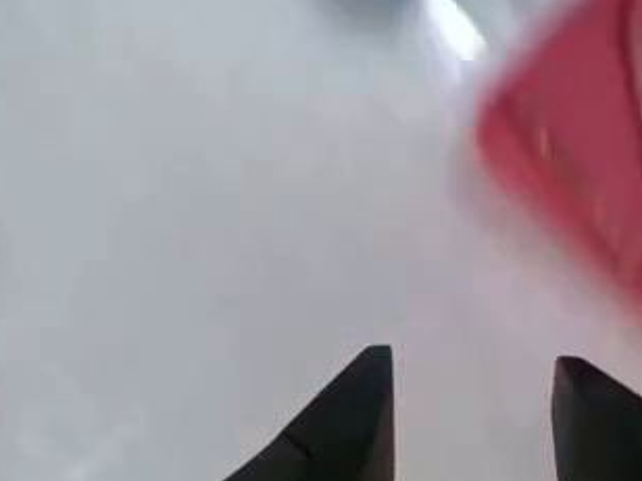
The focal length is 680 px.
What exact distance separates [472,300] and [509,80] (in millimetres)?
81

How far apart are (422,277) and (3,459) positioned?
0.550 ft

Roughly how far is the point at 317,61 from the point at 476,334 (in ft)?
0.36

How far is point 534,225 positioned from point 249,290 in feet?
0.34

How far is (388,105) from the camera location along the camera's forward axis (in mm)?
239

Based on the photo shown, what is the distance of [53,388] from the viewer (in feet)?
0.84

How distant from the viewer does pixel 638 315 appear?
0.23 metres

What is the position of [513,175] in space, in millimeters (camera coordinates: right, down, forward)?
(69, -23, 237)

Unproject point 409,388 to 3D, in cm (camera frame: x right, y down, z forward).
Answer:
(3.2, 5.2, 23.5)

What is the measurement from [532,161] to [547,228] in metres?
0.03

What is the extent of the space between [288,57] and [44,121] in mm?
91

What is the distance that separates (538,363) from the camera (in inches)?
9.06

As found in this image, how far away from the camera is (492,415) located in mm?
230

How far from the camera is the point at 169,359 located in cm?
25.0

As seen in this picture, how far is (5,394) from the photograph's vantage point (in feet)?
0.85

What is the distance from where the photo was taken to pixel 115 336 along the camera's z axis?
254 millimetres

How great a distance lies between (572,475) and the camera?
88mm

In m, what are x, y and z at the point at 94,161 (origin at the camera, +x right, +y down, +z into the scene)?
(-0.079, -0.028, 0.257)
